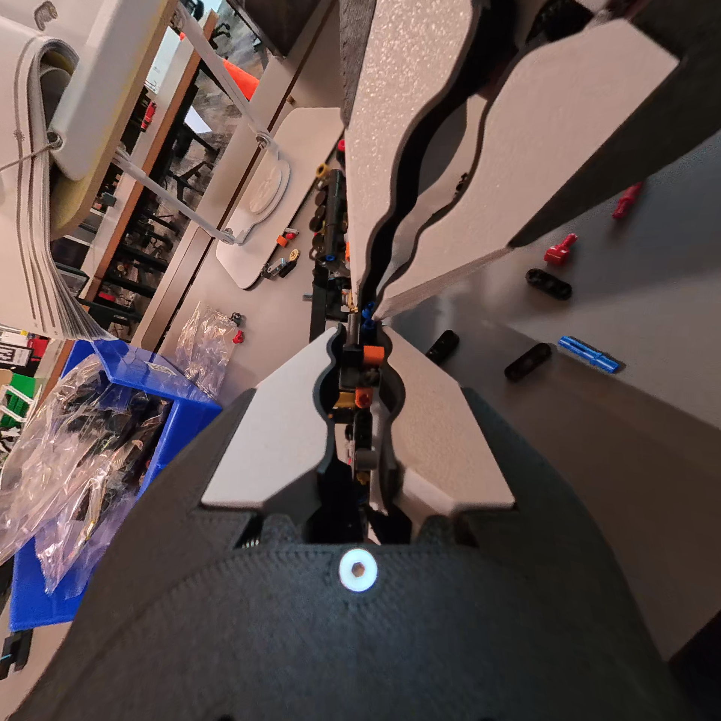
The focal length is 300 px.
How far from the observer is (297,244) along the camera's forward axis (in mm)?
316

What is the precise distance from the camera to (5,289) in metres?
0.250

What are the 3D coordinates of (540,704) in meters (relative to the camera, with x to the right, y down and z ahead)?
(0.022, 0.042, 0.037)

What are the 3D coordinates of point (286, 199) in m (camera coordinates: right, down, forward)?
(-0.086, -0.187, 0.351)

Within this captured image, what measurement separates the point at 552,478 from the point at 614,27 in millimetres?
88

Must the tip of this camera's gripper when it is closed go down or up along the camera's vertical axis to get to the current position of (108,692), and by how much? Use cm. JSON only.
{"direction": "down", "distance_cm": 5.7}

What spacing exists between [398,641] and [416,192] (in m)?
0.115

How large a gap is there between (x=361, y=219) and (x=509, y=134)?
4.7 cm

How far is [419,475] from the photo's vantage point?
0.068m

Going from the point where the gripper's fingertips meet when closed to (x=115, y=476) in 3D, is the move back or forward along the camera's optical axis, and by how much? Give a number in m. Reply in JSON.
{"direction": "forward", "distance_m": 0.134}

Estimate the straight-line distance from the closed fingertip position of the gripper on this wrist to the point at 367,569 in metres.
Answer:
0.113

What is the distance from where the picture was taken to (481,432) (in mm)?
79

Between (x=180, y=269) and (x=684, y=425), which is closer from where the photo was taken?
(x=684, y=425)

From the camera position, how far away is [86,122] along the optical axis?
0.225 m

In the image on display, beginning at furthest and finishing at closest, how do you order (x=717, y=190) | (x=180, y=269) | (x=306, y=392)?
(x=180, y=269) > (x=717, y=190) > (x=306, y=392)

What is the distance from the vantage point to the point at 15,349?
2.333 m

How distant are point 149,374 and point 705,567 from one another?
40.8 centimetres

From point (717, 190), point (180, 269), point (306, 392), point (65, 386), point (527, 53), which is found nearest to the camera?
point (527, 53)

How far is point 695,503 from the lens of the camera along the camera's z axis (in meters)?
0.104

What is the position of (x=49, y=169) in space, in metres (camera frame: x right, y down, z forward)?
(-0.236, -0.145, 0.230)

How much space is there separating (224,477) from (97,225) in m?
2.629

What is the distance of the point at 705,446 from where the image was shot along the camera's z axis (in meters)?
0.106

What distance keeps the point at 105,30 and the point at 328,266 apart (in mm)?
260

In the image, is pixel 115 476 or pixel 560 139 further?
pixel 115 476

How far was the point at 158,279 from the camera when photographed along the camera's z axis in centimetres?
338.5

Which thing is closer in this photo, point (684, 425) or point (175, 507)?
point (175, 507)

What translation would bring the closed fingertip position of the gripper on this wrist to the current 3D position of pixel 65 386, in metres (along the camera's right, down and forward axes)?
(-0.278, 0.040, 0.133)
